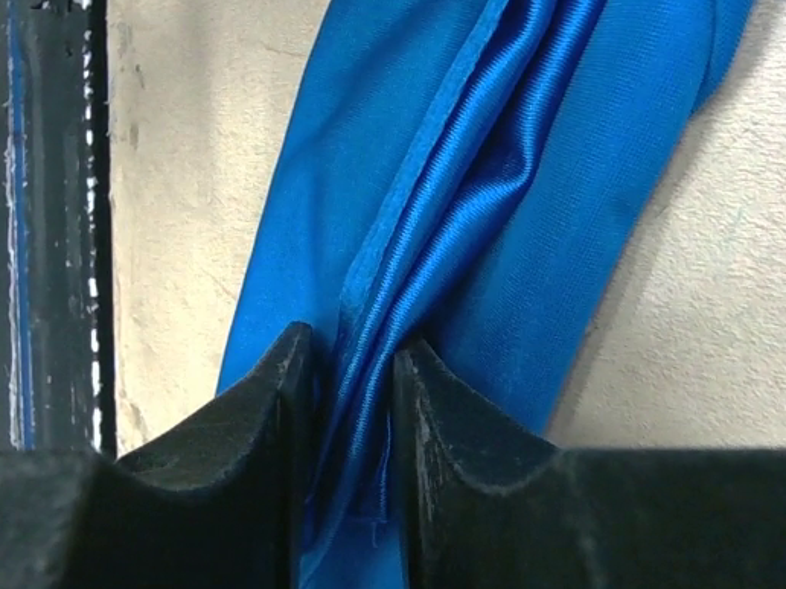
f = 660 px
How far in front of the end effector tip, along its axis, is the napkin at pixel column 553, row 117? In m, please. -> Approx. 0.014 m.
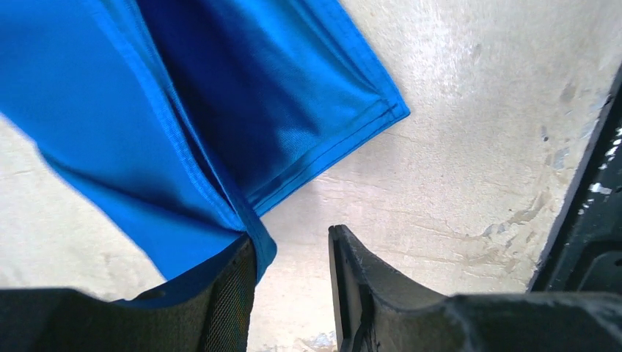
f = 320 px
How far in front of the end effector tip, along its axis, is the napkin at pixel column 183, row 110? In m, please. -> Approx. 0.039 m.
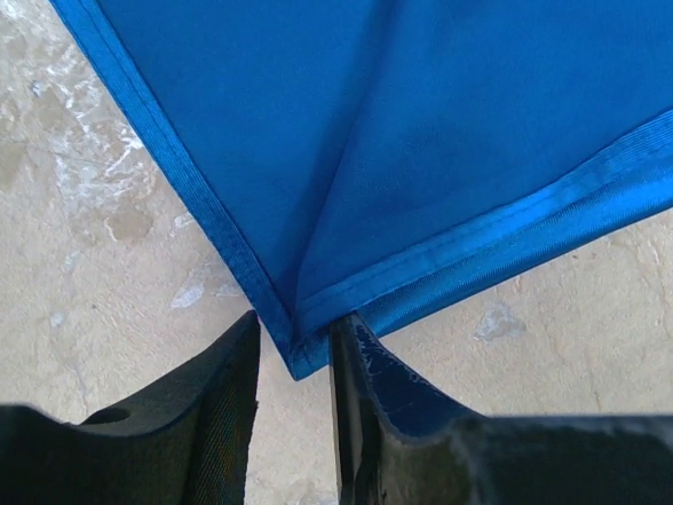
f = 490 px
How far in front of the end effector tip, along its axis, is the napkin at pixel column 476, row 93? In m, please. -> Approx. 0.037 m.
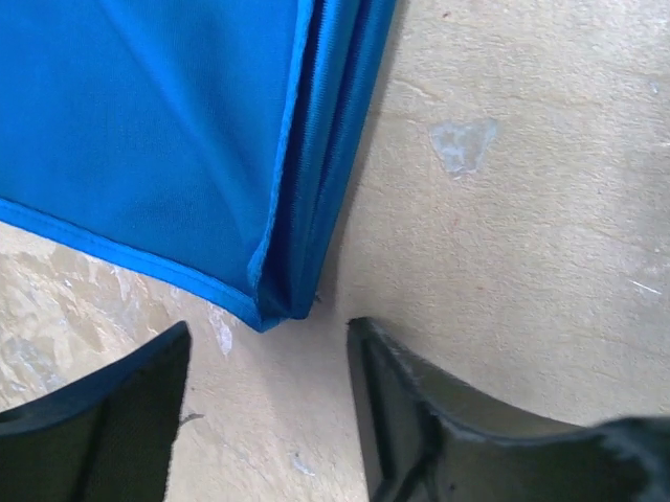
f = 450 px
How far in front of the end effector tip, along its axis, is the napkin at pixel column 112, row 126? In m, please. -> Approx. 0.054 m.
